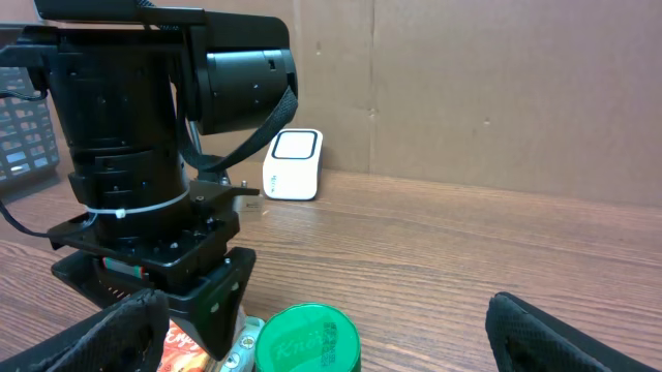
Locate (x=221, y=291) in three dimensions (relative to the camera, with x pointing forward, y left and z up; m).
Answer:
(0.201, 0.064, -0.065)

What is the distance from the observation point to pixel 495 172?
568mm

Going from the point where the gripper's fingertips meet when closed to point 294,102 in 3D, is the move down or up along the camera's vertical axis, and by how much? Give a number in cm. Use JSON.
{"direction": "up", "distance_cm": 8.4}

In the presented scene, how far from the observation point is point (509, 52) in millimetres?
490

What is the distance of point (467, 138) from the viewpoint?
56.2cm

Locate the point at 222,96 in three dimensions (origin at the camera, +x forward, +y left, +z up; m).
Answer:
(0.182, 0.057, 0.048)

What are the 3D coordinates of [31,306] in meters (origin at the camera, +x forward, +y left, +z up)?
(0.352, 0.314, -0.129)

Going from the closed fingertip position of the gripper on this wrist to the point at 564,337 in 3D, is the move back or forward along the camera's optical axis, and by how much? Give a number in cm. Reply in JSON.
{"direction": "back", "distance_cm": 2.9}

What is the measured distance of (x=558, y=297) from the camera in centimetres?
34.6

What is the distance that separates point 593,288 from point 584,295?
1.9 centimetres

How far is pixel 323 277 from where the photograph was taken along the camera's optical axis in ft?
1.26

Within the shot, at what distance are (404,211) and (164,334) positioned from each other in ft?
1.48

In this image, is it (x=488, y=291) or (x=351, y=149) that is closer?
(x=488, y=291)

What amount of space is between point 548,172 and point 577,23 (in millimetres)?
218

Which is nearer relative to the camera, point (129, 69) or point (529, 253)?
point (129, 69)

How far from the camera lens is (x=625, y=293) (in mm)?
347

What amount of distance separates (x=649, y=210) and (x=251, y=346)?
0.60 meters

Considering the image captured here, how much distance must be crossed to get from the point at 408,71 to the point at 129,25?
463 mm

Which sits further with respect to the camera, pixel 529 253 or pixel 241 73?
pixel 529 253

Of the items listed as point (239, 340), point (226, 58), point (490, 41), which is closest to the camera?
point (226, 58)

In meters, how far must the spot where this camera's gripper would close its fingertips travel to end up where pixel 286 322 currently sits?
0.14

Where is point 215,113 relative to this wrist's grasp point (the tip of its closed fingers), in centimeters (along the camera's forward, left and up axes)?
(8.9, 6.1, 7.4)

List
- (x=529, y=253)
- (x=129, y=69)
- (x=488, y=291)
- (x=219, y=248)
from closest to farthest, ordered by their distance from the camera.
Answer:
1. (x=129, y=69)
2. (x=219, y=248)
3. (x=488, y=291)
4. (x=529, y=253)

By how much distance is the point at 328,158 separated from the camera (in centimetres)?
67.6

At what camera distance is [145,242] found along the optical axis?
192mm

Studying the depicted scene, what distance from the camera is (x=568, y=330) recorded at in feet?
0.23

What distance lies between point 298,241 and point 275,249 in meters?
0.03
